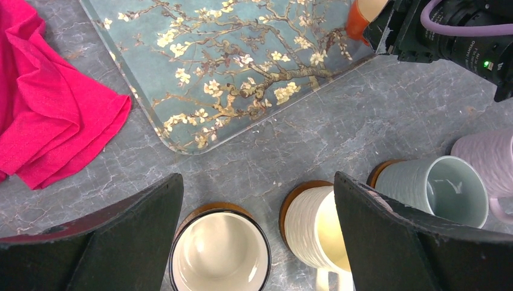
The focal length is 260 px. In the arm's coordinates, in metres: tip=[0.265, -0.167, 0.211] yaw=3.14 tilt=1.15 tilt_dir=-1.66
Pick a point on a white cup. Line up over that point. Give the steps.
White cup: at (219, 262)
Going straight down, the gripper lands at: (229, 199)
Gap right in the picture: about -0.010 m
Gap up in the picture: about -0.073 m
Picture right, in the arm's axes = (cos(yaw), sin(yaw)) = (cos(3.14), sin(3.14)) = (-1.000, 0.002)
Picture up, in the arm's axes = (-sin(yaw), cos(yaw)) = (-0.002, -1.000)
Move = gap right * picture right + gap up * picture up = -0.010 * (-1.000, 0.002) + (-0.073) * (-0.002, -1.000) = (0.010, 0.073) m
Target = tip + move = (0.265, -0.167) + (0.010, 0.073) = (0.275, -0.094) m
Length of the move = sqrt(0.010^2 + 0.073^2) = 0.074 m
Lined up to begin with (within 0.02 m)? 0.074 >= 0.02, so no
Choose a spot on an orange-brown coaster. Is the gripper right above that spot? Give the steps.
Orange-brown coaster: at (374, 174)
Going straight down, the gripper lands at: (229, 199)
Gap right in the picture: about 0.210 m
Gap up in the picture: about 0.036 m
Picture right, in the arm's axes = (cos(yaw), sin(yaw)) = (cos(3.14), sin(3.14)) = (-1.000, 0.002)
Picture up, in the arm's axes = (-sin(yaw), cos(yaw)) = (-0.002, -1.000)
Move = gap right * picture right + gap up * picture up = 0.210 * (-1.000, 0.002) + 0.036 * (-0.002, -1.000) = (-0.210, -0.036) m
Target = tip + move = (0.265, -0.167) + (-0.210, -0.036) = (0.055, -0.203) m
Length of the move = sqrt((-0.210)^2 + (-0.036)^2) = 0.213 m
Lined up (within 0.02 m)? 0.213 >= 0.02, so no
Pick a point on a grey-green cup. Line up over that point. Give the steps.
Grey-green cup: at (435, 184)
Going straight down, the gripper lands at: (229, 199)
Gap right in the picture: about 0.279 m
Gap up in the picture: about 0.018 m
Picture right, in the arm's axes = (cos(yaw), sin(yaw)) = (cos(3.14), sin(3.14)) = (-1.000, 0.002)
Picture up, in the arm's axes = (-sin(yaw), cos(yaw)) = (-0.002, -1.000)
Move = gap right * picture right + gap up * picture up = 0.279 * (-1.000, 0.002) + 0.018 * (-0.002, -1.000) = (-0.279, -0.017) m
Target = tip + move = (0.265, -0.167) + (-0.279, -0.017) = (-0.014, -0.184) m
Length of the move = sqrt((-0.279)^2 + (-0.017)^2) = 0.280 m
Lined up to begin with (within 0.02 m)? 0.280 >= 0.02, so no
